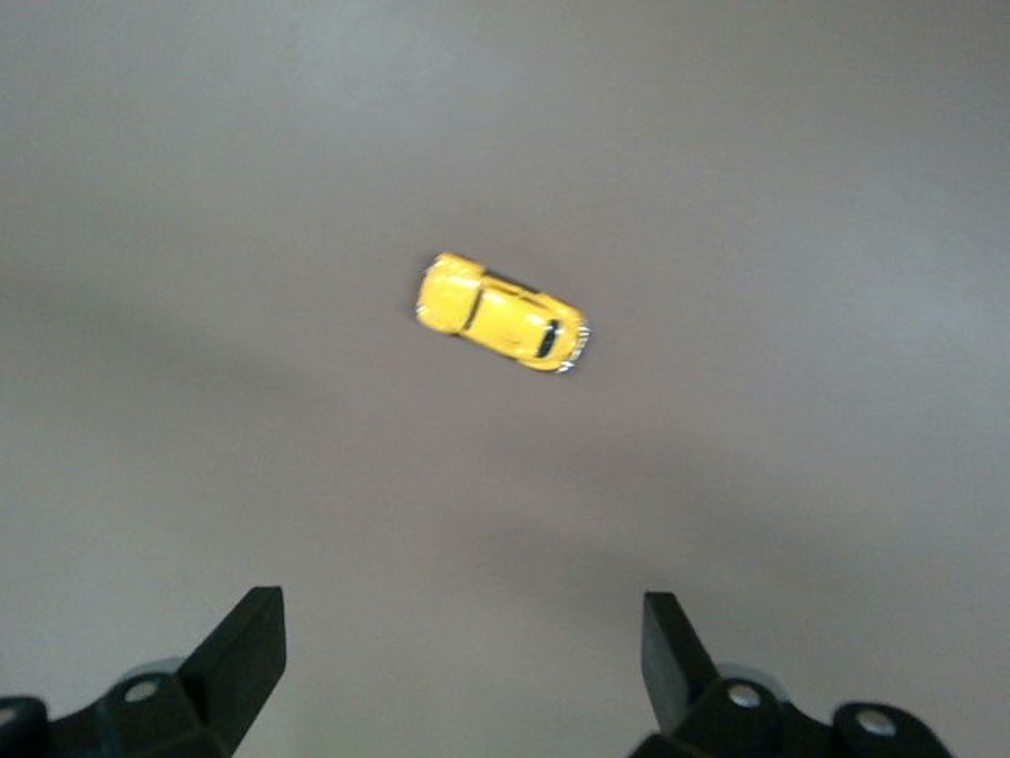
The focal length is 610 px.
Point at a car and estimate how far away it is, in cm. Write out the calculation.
Position in the image: (502, 313)
Edges: (420, 282), (583, 348)
Apparent span = √((583 - 420)² + (348 - 282)²) = 176 px
Actual span ≈ 10.9 cm
Distance from the camera = focal length · actual span / apparent span = 610 · 10.9 / 176 = 37.8 cm
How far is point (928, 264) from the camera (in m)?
0.39
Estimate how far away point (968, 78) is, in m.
0.36
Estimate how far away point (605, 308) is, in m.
0.40
